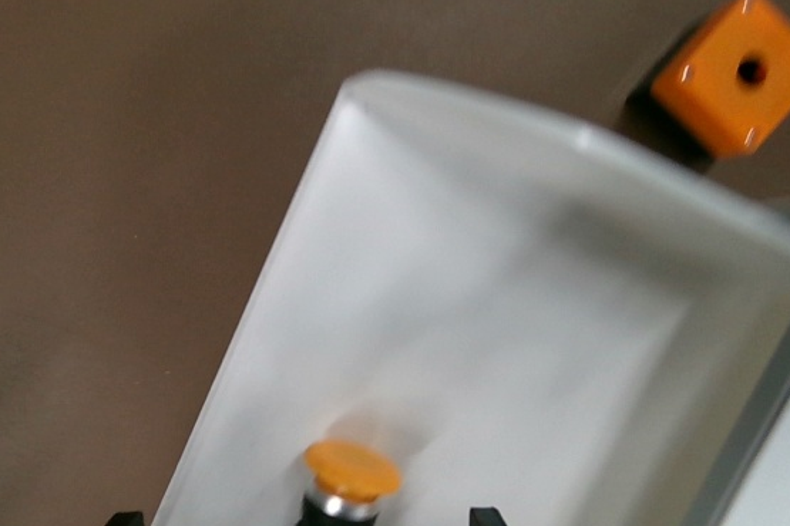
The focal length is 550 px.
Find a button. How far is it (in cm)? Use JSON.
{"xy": [353, 471], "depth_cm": 23.4}
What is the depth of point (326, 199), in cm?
21.8
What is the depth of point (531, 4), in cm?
41.5
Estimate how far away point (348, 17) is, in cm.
41.2
